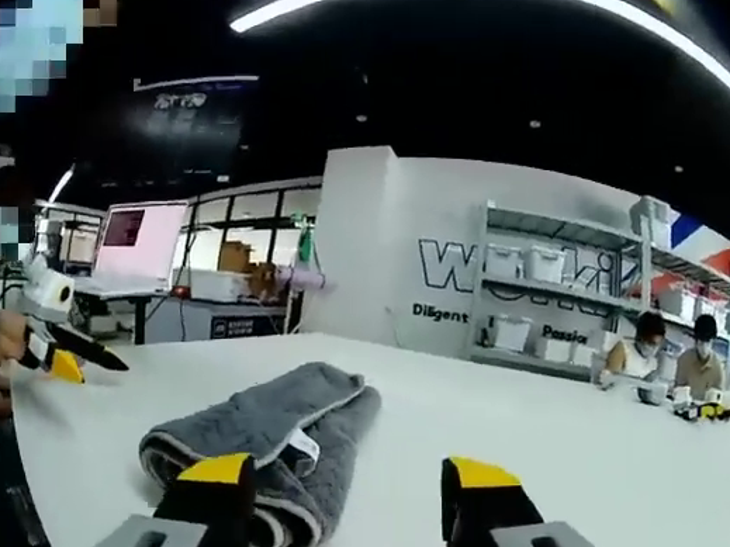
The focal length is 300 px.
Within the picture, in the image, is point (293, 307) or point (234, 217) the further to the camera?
point (234, 217)

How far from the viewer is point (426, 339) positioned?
271.0 cm

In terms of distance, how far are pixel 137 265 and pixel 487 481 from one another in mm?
879

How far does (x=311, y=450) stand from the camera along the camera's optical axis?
0.197m

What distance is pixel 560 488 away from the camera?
8.29 inches

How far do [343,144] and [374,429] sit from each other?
326.6cm

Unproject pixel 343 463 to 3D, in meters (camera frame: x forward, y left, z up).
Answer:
(0.218, 0.017, -0.162)

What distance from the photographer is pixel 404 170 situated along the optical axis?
118.64 inches

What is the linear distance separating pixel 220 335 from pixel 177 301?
49.4 centimetres

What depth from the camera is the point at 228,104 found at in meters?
0.669

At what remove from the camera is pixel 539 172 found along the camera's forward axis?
2.548 m

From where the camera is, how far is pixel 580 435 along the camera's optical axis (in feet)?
1.199

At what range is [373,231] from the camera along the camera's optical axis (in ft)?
9.266

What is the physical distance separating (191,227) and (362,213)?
3558 millimetres

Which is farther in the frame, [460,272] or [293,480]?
[460,272]

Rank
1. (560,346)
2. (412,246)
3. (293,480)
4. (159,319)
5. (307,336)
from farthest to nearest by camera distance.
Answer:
1. (412,246)
2. (159,319)
3. (560,346)
4. (307,336)
5. (293,480)

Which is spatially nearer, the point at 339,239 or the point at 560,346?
the point at 560,346

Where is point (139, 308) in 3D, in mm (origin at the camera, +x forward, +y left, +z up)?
(707, 677, -79)

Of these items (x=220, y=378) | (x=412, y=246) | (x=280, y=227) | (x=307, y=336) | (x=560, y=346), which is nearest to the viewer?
(x=220, y=378)

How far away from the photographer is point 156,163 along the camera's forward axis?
62.7 cm

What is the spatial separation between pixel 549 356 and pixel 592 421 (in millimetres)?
1727

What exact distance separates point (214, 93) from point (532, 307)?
273.7 cm

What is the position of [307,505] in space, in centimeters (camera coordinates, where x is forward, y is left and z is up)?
(13.6, 3.4, -13.8)
